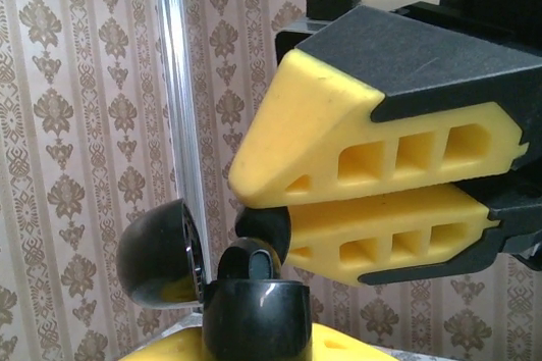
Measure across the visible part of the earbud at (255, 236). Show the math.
Actual span ~ 1.3 cm
Opposite edges: (236, 236), (290, 236)
Apparent span = 290 - 236 = 54 px
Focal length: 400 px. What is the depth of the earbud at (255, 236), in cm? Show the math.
Distance from the camera = focal length * actual span / apparent span = 400 * 1.3 / 54 = 9.6 cm
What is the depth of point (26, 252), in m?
0.592
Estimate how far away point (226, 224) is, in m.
0.863
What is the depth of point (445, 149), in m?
0.090
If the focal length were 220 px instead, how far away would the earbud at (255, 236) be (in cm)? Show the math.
Distance from the camera = focal length * actual span / apparent span = 220 * 1.3 / 54 = 5.3 cm
